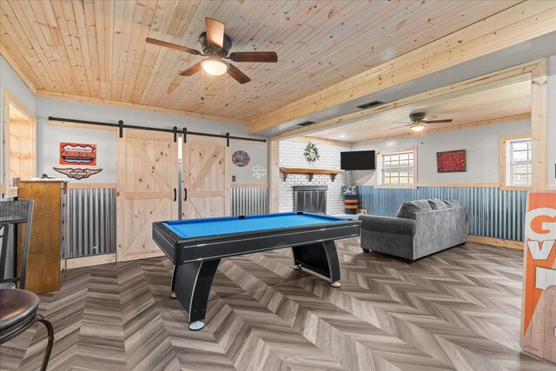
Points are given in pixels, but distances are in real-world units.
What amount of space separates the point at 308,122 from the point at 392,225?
2256 mm

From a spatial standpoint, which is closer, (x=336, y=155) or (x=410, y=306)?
(x=410, y=306)

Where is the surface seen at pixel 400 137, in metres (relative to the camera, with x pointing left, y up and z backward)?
(-3.35, 1.30, -7.34)

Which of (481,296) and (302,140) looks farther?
(302,140)

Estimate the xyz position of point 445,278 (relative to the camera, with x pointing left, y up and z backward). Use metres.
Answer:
(-2.22, -1.23, -3.58)

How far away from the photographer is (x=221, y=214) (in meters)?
5.41

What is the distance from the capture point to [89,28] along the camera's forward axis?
2400mm

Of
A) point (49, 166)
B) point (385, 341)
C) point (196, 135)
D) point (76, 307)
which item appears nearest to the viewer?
point (385, 341)

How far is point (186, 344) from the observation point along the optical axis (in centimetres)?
214

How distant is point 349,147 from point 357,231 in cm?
583

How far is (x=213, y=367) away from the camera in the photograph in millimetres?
1886

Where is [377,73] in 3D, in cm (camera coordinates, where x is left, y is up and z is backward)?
(-117, 131, -316)

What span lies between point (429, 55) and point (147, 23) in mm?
2644

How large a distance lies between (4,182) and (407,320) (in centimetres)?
418

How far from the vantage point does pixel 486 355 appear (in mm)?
1996

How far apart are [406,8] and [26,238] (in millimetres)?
3260

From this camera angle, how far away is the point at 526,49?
2.21 meters

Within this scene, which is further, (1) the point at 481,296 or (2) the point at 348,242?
(2) the point at 348,242

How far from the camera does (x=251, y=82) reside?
3604mm

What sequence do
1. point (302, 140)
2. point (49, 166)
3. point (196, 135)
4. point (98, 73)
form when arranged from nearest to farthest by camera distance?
point (98, 73)
point (49, 166)
point (196, 135)
point (302, 140)

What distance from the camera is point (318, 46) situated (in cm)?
271

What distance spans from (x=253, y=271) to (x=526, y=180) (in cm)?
555

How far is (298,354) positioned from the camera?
79.3 inches
